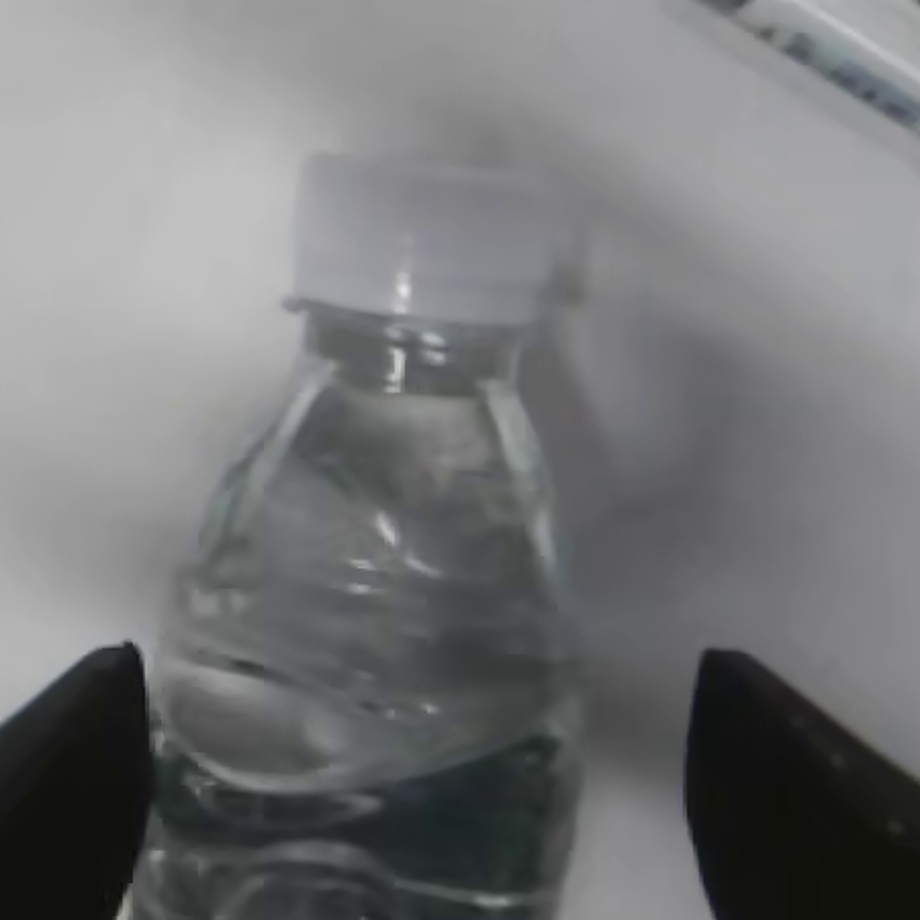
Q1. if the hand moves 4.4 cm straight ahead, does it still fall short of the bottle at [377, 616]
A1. Nope.

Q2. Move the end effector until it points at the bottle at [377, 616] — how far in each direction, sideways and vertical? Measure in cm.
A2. 0.5 left; 0.5 up

